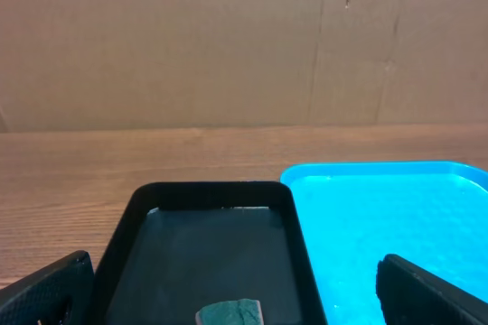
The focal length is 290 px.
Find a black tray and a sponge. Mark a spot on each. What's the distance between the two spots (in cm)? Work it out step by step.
Black tray: pixel (205, 248), depth ≈ 31.6 cm
Sponge: pixel (238, 311), depth ≈ 22.8 cm
Gap across the image ≈ 4.2 cm
Depth gap = 31.6 - 22.8 = 8.8 cm
Distance = √(gap across the image² + depth gap²) = √(4.2² + 8.8²) = 9.8 cm
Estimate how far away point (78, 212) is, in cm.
37.8
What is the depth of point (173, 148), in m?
0.529
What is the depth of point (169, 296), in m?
0.267
